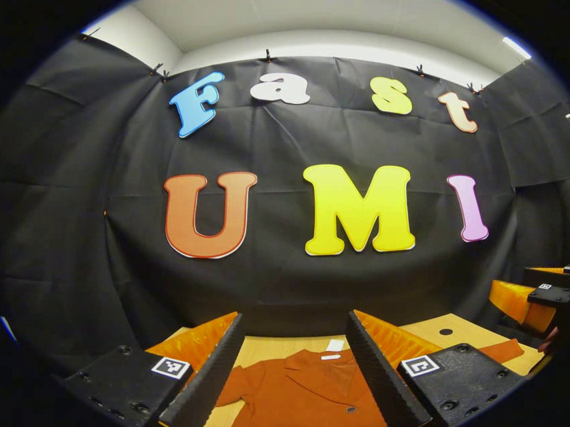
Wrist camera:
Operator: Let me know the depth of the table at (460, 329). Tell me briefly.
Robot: The camera sees the table at (460, 329) at a depth of 42.4 centimetres.
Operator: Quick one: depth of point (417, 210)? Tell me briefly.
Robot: The depth of point (417, 210) is 59.5 centimetres.
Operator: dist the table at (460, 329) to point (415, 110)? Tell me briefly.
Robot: The direct distance between the table at (460, 329) and point (415, 110) works out to 94.2 centimetres.
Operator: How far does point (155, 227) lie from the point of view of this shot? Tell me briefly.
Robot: Measured from the camera, point (155, 227) is 62.1 centimetres away.
